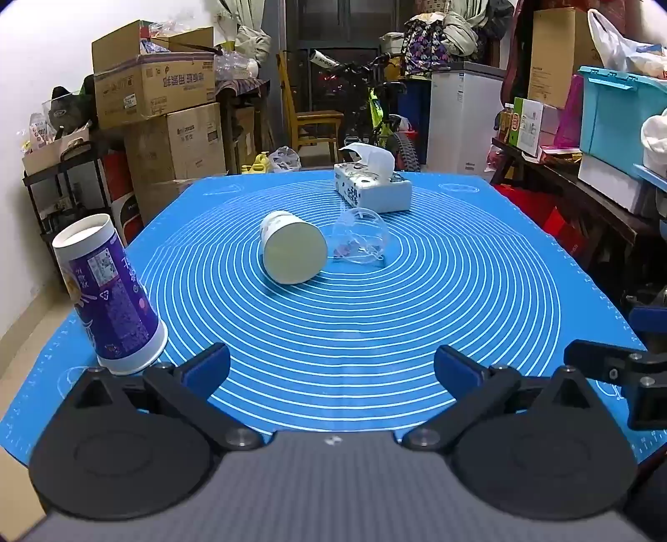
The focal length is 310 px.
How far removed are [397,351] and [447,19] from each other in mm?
2201

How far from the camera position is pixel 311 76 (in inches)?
106.43

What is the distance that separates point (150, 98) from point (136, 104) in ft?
0.166

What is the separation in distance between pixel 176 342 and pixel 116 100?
100.2cm

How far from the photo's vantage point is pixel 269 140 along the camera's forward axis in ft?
6.691

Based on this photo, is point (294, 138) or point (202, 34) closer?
point (202, 34)

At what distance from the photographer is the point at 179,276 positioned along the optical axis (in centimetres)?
34.4

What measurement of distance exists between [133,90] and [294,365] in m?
1.025

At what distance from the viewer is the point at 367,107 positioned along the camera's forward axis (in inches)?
58.73

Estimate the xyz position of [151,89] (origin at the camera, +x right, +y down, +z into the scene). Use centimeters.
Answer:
(-59.5, -59.2, 75.4)

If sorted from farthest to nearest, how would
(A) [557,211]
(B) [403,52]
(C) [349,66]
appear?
(B) [403,52]
(C) [349,66]
(A) [557,211]

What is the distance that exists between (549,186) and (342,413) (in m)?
1.266

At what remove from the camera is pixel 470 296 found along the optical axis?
0.307 metres

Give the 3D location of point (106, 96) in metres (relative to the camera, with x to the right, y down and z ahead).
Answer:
(-0.791, -0.608, 0.726)

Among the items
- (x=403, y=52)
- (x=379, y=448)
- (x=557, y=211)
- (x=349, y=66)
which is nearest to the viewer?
(x=379, y=448)

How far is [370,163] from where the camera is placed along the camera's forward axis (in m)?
0.484

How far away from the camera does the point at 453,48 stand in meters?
1.499

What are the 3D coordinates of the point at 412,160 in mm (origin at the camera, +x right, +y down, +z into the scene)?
(230, -330, 863)

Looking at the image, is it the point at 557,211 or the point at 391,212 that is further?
the point at 557,211

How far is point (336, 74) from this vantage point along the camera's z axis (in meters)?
1.299

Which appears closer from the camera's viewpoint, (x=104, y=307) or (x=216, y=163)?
(x=104, y=307)

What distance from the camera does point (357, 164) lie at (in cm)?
51.6

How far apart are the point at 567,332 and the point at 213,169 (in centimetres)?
134.8
